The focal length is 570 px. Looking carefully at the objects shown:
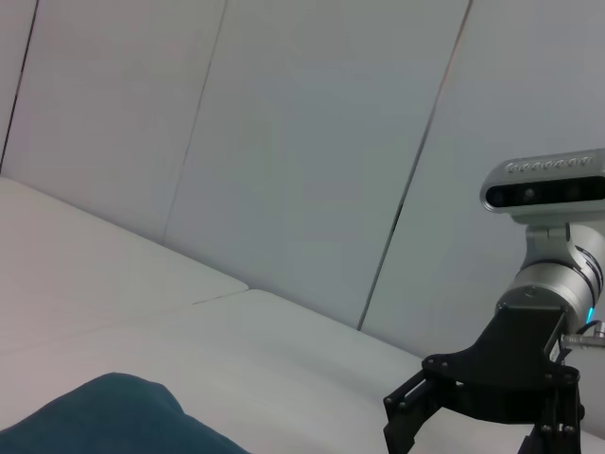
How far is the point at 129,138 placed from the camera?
103.5cm

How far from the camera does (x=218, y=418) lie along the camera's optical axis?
0.502 m

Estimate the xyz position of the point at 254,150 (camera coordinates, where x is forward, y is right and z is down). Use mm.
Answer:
(944, -68, -131)

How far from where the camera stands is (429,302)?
0.852m

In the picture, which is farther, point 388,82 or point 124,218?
point 124,218

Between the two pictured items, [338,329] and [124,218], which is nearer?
[338,329]

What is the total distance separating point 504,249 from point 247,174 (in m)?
0.415

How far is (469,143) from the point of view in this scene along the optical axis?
0.819 metres

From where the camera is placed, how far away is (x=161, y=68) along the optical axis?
100.3 cm

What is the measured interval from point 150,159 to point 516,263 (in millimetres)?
626

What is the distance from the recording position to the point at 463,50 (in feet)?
2.676

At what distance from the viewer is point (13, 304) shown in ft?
1.970

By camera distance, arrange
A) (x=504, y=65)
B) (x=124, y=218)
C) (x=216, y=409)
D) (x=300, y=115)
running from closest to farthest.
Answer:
(x=216, y=409) < (x=504, y=65) < (x=300, y=115) < (x=124, y=218)

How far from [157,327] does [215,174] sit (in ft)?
1.247

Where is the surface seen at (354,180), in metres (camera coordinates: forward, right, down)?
(0.883, 0.089, -0.078)

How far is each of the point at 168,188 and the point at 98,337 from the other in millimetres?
461

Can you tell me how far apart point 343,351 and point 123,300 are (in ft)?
0.957

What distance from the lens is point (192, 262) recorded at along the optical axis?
0.962 meters

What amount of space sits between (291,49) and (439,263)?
40.3 cm

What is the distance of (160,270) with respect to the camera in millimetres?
871

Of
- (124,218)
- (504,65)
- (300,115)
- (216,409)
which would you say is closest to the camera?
(216,409)

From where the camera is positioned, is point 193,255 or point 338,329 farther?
point 193,255

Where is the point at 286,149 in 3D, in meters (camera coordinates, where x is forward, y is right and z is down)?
(0.922, -0.015, -0.130)
